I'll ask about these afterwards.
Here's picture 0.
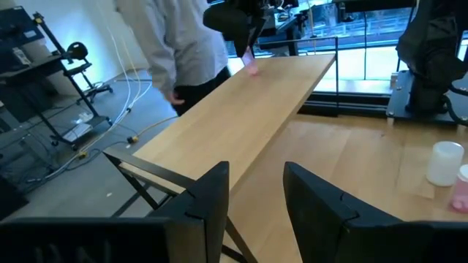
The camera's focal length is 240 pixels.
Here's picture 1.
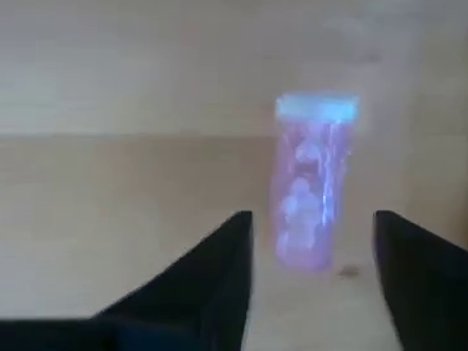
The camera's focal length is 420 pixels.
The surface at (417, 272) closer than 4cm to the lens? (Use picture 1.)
nope
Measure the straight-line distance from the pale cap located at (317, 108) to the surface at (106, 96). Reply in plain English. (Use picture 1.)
The distance of the pale cap located at (317, 108) from the surface at (106, 96) is about 7.6cm.
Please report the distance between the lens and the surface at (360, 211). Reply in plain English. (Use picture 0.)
The scene depth at the surface at (360, 211) is 6.1cm.
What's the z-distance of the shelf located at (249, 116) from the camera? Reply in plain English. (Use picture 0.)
In camera coordinates, the shelf located at (249, 116) has a depth of 36.4cm.
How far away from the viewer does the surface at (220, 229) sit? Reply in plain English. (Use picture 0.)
The depth of the surface at (220, 229) is 8.5cm.
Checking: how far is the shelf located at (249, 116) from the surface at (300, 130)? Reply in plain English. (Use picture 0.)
From the shelf located at (249, 116) to the surface at (300, 130) it is 22.2cm.
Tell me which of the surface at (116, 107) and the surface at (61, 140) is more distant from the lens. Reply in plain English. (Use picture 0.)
Depth comparison of the surface at (116, 107) and the surface at (61, 140): the farther is the surface at (116, 107).
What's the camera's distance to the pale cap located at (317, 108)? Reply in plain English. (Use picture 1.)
The pale cap located at (317, 108) appears at a camera distance of 14.8cm.
